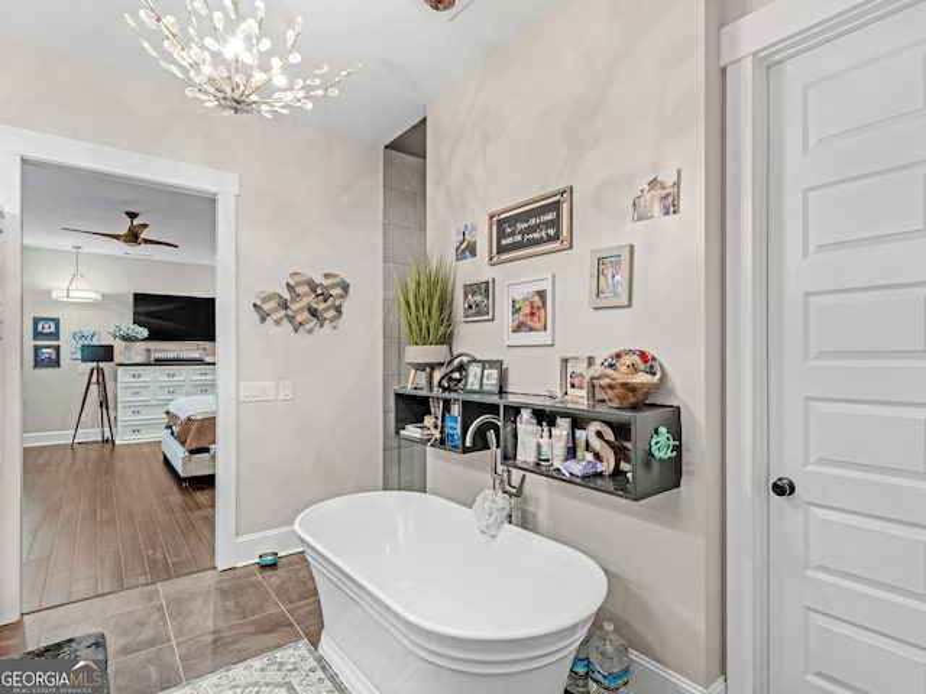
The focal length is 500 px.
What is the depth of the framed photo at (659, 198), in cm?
183.2
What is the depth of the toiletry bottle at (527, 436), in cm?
213.3
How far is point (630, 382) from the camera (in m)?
1.77
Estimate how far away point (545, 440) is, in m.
2.07
